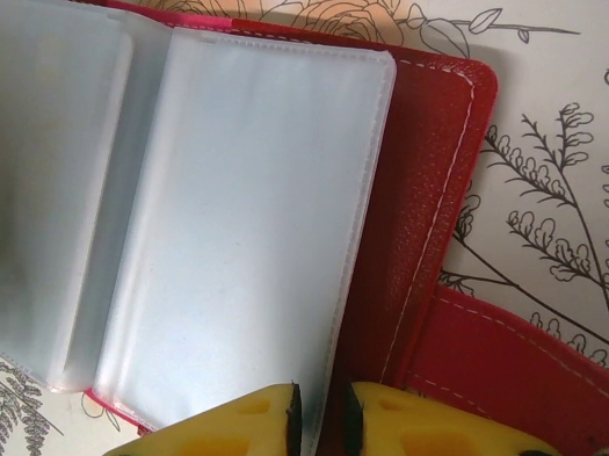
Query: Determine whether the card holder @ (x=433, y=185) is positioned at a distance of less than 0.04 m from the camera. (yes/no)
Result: no
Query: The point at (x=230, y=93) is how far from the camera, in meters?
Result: 0.095 m.
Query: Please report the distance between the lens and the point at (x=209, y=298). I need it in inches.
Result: Looks like 3.9 in.
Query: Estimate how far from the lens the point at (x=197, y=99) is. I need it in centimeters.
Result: It's 10.0 cm away.
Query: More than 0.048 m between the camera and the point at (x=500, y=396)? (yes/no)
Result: yes
